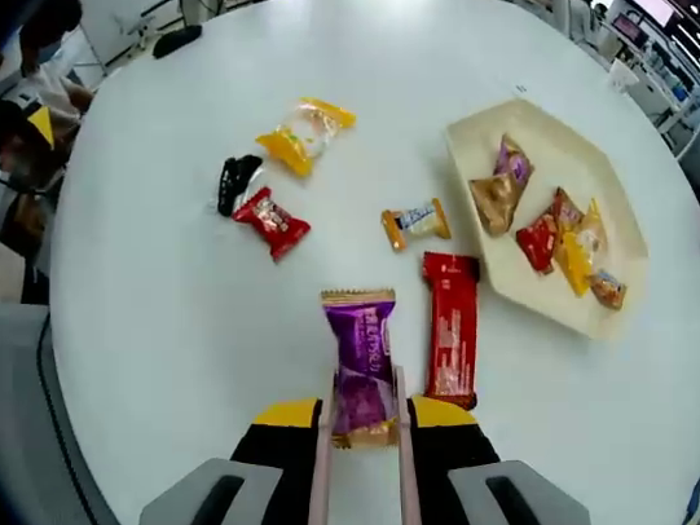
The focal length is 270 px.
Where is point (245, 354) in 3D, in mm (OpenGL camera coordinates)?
(-62, -53, -146)

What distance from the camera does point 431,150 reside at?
194 millimetres

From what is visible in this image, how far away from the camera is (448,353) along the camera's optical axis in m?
0.135

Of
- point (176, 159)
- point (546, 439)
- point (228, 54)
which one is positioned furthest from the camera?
point (228, 54)

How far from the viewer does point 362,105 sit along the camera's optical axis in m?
0.211

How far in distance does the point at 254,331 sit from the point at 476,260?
142mm

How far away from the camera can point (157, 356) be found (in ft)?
0.471

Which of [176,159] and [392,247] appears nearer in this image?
[392,247]

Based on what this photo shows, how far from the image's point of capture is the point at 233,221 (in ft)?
0.570

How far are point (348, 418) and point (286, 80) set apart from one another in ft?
0.944

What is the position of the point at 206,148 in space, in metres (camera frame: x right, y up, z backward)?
(-0.124, 0.099, -0.198)

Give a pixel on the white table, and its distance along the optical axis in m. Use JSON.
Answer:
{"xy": [154, 301], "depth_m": 0.156}

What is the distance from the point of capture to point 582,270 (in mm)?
145

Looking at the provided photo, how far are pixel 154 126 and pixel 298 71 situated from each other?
0.167 metres

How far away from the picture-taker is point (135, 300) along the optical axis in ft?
0.511

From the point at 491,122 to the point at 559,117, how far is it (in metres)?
0.159

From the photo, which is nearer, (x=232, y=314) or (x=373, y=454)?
(x=373, y=454)

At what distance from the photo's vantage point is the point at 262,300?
157mm
